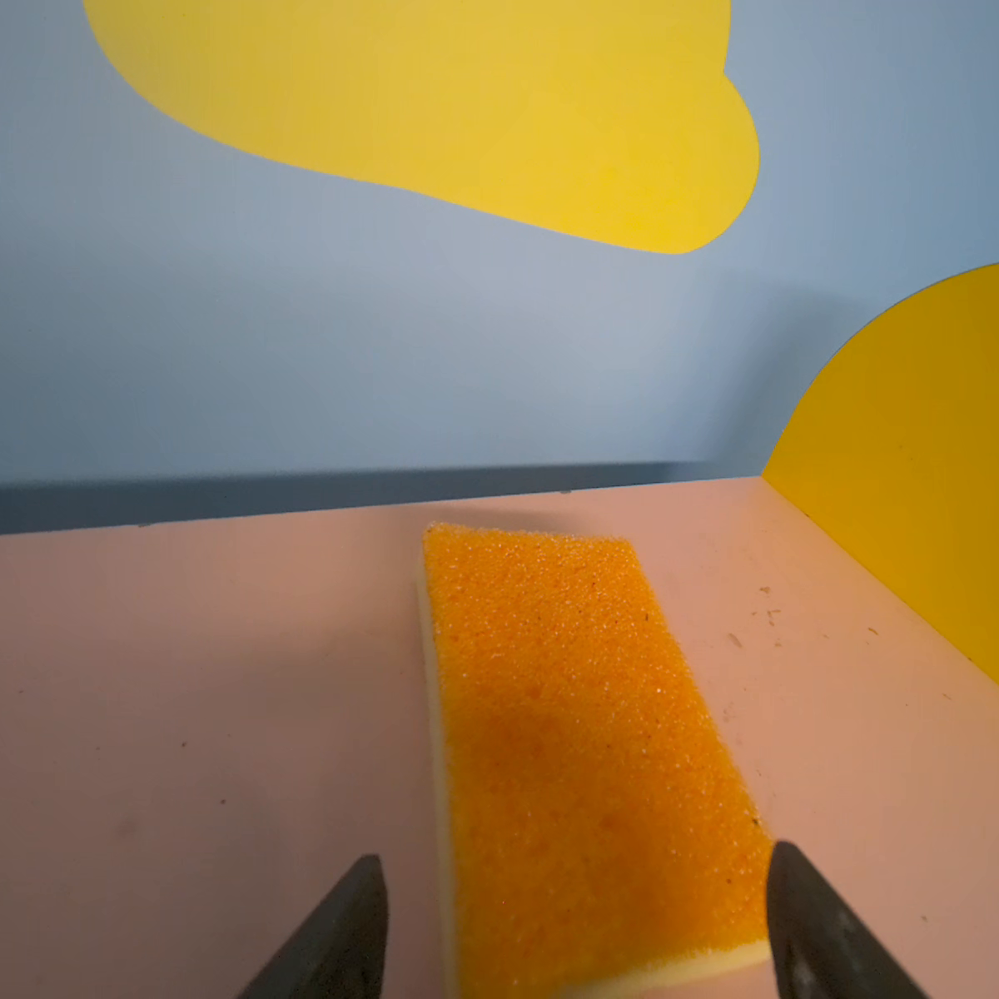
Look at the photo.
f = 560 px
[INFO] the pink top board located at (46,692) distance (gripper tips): 0.121 metres
